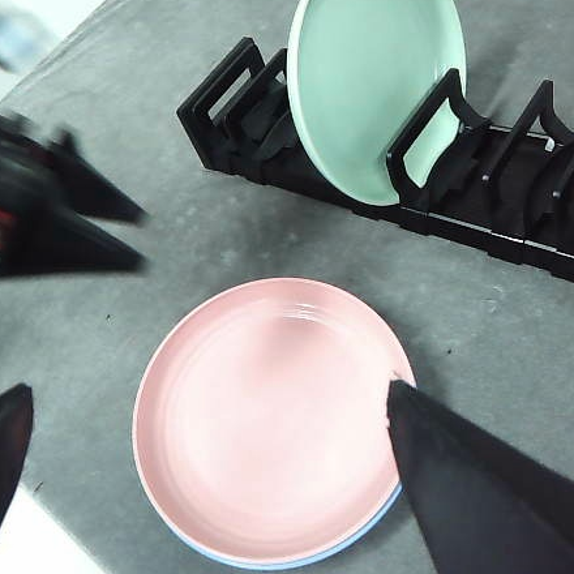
Q: which one closer to gripper, the black rack at (526, 196) or the pink plate at (261, 445)? Answer in a sentence.
A: Weighing the black rack at (526, 196) against the pink plate at (261, 445), the one closer to the hand is the pink plate.
Q: What is the fingertip distance to the green plate at (375, 39) in centimetres? Answer in a sentence.
A: Right now, the green plate at (375, 39) is 42.3 cm from the gripper tips.
